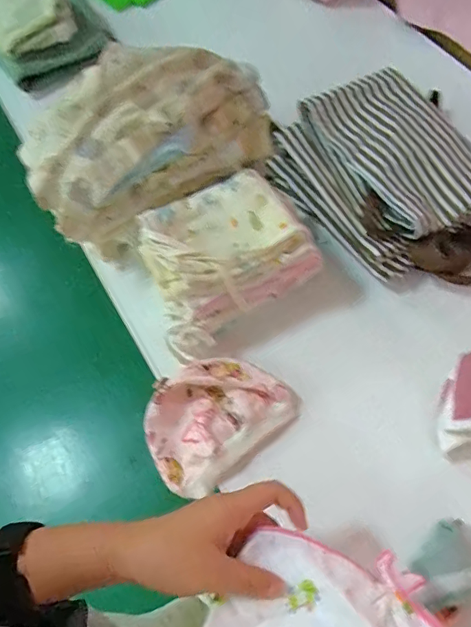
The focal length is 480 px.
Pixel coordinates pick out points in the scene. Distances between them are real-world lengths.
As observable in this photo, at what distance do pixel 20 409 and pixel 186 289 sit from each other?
41.3 centimetres

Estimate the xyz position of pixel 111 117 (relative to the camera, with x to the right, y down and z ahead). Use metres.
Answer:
(-0.129, -0.204, 0.502)

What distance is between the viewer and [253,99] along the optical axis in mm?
581

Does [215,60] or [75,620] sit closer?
[75,620]

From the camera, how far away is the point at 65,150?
0.49 metres

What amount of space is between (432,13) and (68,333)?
2.230 feet

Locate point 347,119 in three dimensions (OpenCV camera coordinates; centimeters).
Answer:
(12.9, -22.4, 55.7)

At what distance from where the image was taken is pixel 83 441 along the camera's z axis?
2.478ft

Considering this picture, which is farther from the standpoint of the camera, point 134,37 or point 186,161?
point 134,37

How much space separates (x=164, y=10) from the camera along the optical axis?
808mm

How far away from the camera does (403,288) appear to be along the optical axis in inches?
20.73

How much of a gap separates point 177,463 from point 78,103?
379 millimetres

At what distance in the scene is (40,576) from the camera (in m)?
0.32

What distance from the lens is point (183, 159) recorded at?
0.53m

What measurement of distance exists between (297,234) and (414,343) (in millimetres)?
179

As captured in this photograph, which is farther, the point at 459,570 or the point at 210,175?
the point at 210,175

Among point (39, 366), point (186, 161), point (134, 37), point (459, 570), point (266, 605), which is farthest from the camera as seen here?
point (134, 37)

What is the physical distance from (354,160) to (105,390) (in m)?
0.48

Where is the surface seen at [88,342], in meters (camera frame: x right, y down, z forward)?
(-0.210, 0.041, 0.687)

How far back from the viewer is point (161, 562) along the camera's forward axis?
1.055 feet

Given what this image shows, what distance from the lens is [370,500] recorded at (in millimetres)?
483

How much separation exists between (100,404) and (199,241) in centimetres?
37.2

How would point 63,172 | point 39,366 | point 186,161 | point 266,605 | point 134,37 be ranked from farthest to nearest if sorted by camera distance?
point 134,37
point 39,366
point 186,161
point 63,172
point 266,605
